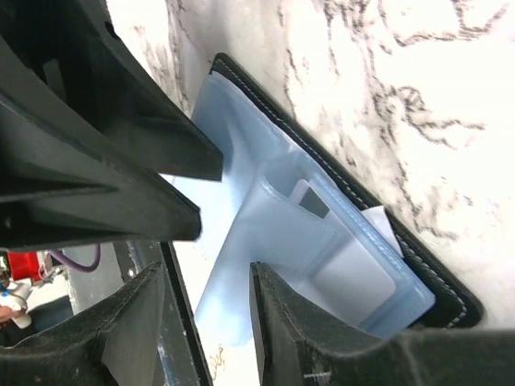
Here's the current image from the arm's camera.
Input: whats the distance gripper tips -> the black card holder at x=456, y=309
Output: 3.4 in
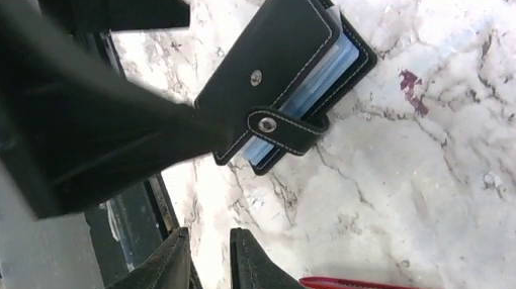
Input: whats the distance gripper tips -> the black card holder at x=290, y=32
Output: 4.8 in
